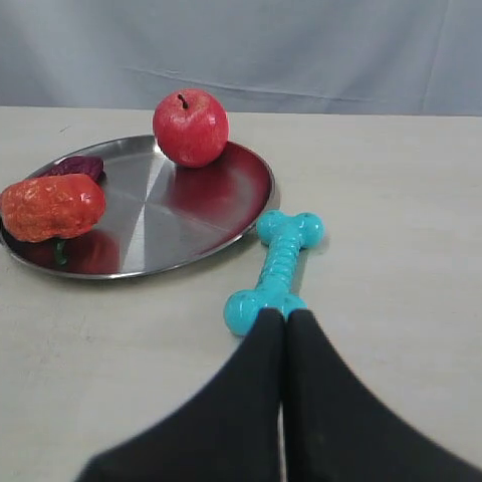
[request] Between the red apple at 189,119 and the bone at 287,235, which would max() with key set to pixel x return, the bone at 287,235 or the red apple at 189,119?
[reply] The bone
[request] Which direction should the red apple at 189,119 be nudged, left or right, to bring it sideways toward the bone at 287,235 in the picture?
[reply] Right
